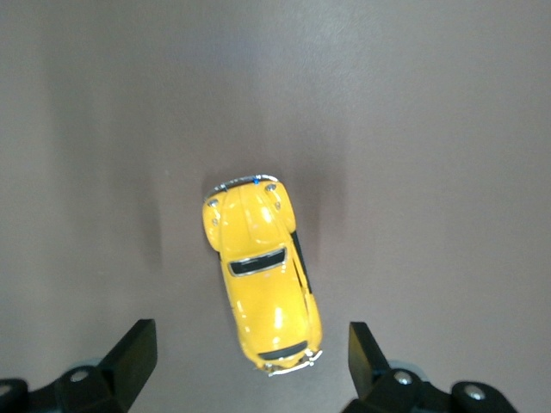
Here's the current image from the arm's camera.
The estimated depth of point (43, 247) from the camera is 17.9cm.
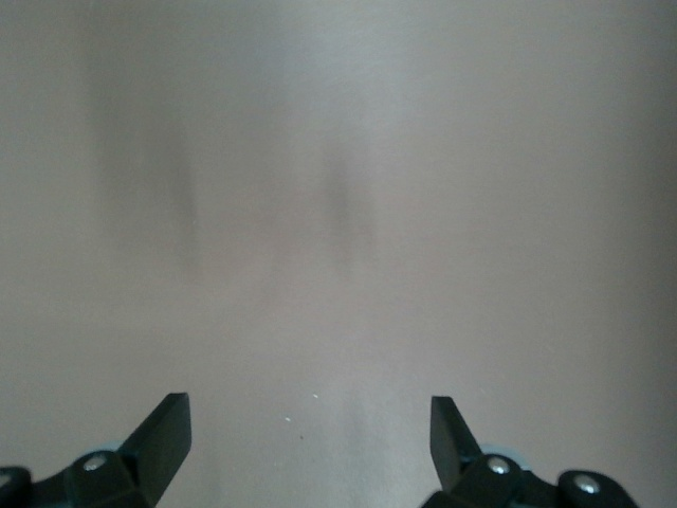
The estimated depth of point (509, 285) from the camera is 26.6cm.
